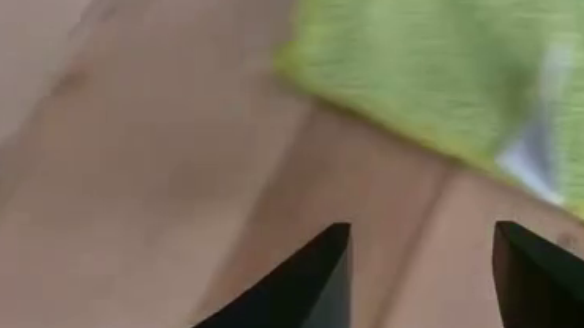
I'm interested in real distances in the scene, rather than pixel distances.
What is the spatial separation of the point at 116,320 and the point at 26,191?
3.2cm

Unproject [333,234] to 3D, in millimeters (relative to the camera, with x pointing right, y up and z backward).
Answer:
(8, -13, -98)

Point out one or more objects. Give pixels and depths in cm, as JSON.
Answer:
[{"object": "white tag", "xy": [537, 147], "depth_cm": 12.7}]

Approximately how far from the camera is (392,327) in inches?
4.82

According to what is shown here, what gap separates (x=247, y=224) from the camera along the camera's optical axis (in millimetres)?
119

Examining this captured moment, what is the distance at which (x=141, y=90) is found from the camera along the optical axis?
0.381ft

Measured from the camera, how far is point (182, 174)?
0.117m

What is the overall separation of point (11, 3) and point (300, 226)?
0.076 meters

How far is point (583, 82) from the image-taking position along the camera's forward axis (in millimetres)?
129

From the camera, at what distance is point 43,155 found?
11.4 centimetres

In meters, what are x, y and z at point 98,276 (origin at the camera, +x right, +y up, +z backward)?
(-0.040, -0.024, -0.115)

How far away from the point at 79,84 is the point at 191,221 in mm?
37

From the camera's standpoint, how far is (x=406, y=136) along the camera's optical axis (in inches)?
4.85

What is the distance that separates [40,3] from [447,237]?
104 millimetres

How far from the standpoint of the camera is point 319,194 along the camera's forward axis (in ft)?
0.396
